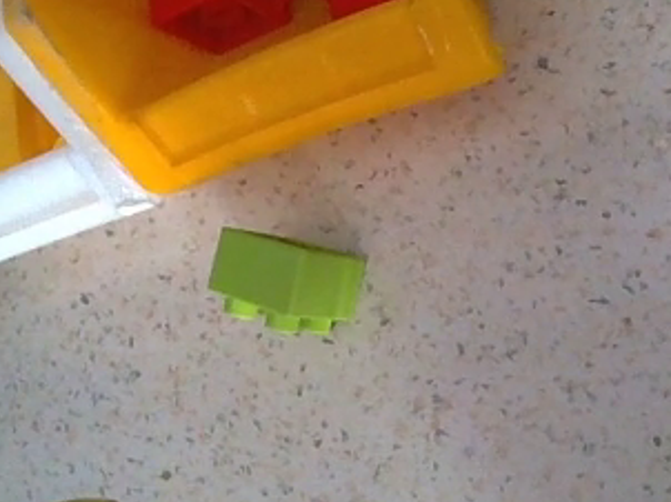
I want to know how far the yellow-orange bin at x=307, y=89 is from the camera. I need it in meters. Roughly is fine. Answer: 0.23
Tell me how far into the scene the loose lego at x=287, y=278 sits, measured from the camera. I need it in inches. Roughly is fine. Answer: 9
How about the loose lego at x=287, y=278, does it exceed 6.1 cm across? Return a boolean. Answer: false
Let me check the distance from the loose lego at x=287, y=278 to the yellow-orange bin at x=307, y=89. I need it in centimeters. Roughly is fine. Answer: 5
